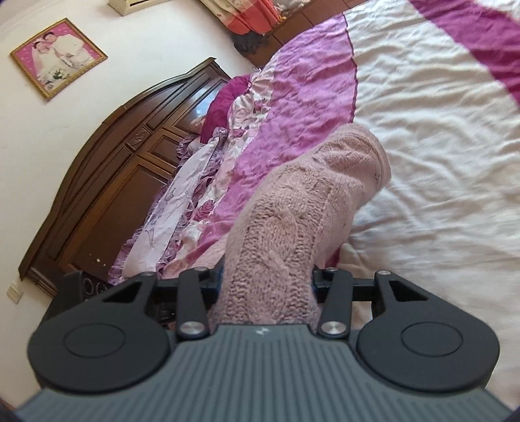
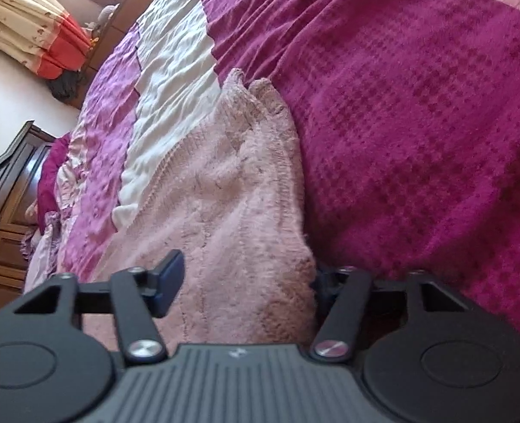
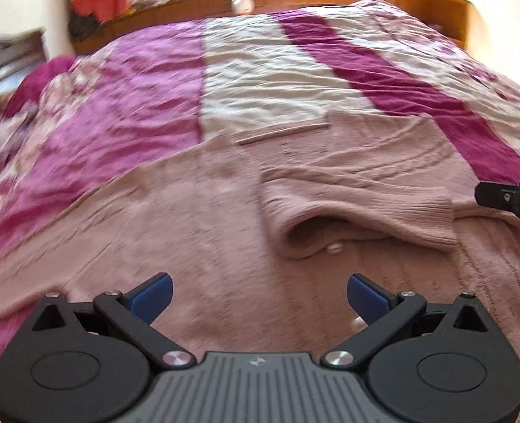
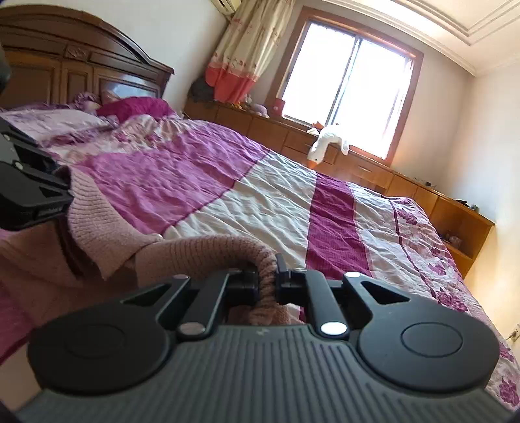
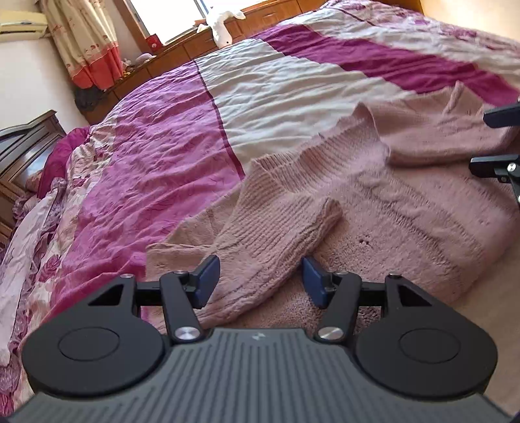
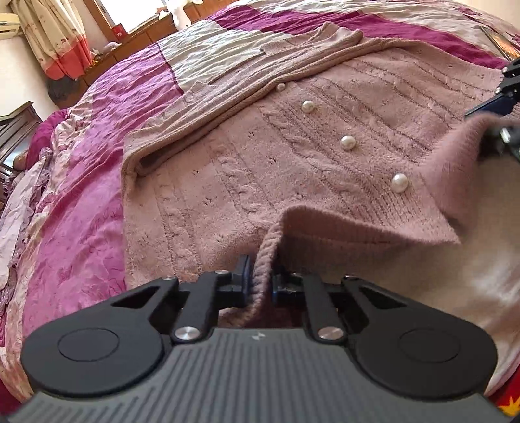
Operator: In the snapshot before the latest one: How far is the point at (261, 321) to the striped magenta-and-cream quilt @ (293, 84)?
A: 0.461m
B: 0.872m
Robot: A
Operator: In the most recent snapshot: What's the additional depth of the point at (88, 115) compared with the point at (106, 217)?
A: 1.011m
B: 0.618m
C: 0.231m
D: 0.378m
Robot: B
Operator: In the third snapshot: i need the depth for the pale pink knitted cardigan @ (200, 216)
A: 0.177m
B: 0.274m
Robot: B
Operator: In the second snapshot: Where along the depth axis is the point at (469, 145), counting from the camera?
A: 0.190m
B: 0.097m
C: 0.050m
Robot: B
